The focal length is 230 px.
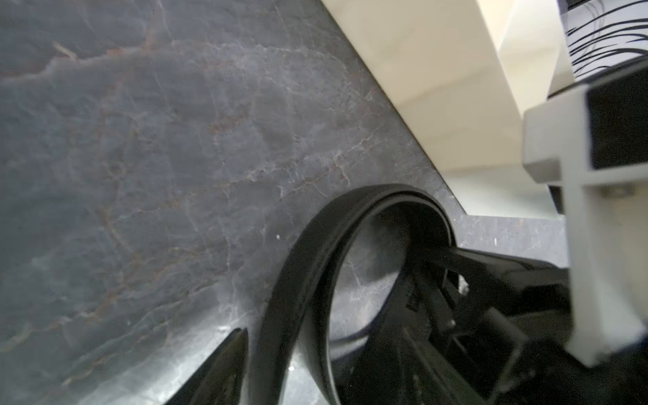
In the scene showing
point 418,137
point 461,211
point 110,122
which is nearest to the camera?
point 110,122

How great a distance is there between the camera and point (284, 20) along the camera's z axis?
0.422 ft

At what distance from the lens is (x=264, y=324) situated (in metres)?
0.12

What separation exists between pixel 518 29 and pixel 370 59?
14.5 cm

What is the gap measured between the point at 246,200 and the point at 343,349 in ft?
0.37

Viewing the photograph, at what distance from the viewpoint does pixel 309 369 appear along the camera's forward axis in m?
0.14

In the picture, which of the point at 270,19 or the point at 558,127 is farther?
the point at 270,19

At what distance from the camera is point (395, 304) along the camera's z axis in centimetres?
17.5

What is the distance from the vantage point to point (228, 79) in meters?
0.11

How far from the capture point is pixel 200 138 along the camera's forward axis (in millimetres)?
107

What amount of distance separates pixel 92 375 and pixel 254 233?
0.256ft

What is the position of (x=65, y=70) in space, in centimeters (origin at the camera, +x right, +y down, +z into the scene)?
(-9.4, -4.5, 8.3)

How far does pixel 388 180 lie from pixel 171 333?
154 mm

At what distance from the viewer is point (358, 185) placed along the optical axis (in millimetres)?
159

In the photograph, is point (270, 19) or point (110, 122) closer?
point (110, 122)

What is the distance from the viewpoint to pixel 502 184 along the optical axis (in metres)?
0.18

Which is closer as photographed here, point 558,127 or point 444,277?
point 558,127

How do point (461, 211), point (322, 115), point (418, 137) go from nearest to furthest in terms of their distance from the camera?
point (322, 115) → point (418, 137) → point (461, 211)

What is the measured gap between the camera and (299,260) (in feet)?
0.40

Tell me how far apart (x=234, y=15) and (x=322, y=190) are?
0.314 feet

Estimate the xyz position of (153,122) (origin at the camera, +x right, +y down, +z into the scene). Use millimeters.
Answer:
(-72, -32, 97)

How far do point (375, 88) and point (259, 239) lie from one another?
12.8 centimetres

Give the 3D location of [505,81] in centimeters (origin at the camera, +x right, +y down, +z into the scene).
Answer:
(9.6, -6.0, 12.2)
